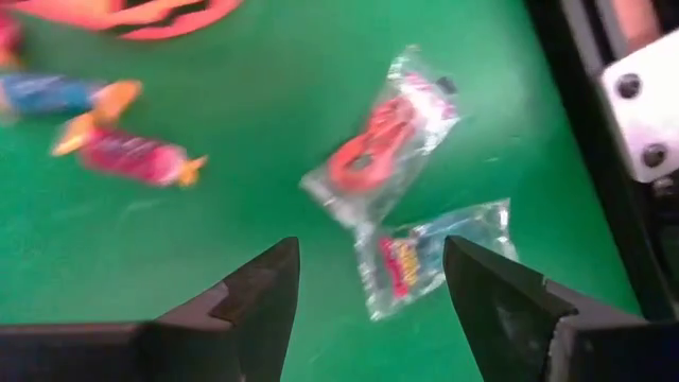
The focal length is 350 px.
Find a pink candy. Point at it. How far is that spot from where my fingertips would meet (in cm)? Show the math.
Where the fingertips would meet: pixel (379, 250), depth ≈ 10.9 cm
Pink candy: pixel (134, 157), depth ≈ 14.2 cm
Forward = object depth − fingertip depth = 14.2 − 10.9 = 3.3 cm
Right of the fingertips ≈ -9.9 cm
Down from the fingertips ≈ -3.3 cm
Distance = √(forward² + right² + down²) = √(3.3² + (-9.9)² + (-3.3)²) = 10.9 cm
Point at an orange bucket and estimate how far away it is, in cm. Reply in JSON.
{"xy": [139, 16], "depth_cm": 13.7}
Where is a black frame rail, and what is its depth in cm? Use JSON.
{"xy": [594, 117], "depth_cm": 14.7}
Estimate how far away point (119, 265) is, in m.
0.151
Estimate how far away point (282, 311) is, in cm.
8.4
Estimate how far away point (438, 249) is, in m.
0.158
